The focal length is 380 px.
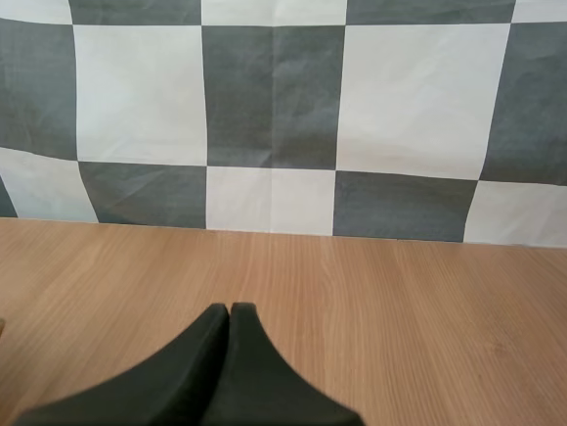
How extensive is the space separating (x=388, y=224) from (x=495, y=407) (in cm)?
23.1

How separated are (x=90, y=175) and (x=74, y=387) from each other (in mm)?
279

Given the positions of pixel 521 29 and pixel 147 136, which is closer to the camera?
pixel 521 29

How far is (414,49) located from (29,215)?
54.4 centimetres

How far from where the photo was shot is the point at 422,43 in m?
0.38

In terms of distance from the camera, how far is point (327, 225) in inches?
18.21

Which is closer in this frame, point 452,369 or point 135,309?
point 452,369

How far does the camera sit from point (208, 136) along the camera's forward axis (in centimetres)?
44.7

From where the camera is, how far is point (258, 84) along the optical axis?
0.42 meters

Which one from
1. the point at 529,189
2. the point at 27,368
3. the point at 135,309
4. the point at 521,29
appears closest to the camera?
the point at 27,368

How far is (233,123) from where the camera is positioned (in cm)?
44.1

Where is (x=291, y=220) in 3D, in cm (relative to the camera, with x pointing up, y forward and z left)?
(-1.0, 46.3, -1.0)

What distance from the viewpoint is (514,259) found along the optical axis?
424mm

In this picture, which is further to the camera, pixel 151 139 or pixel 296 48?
pixel 151 139

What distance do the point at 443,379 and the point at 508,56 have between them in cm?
30.8

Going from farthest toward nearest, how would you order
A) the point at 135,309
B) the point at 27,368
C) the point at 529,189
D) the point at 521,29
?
the point at 529,189, the point at 521,29, the point at 135,309, the point at 27,368

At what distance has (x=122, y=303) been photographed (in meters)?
0.34

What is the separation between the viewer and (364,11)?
38.4cm

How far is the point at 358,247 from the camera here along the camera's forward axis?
44.0 centimetres

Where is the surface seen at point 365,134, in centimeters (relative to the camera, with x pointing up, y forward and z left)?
(8.7, 42.4, -9.0)

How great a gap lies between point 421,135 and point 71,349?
0.39 meters

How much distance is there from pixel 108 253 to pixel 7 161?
0.22 m

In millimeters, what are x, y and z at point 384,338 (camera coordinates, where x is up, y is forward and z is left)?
(-104, 314, -84)
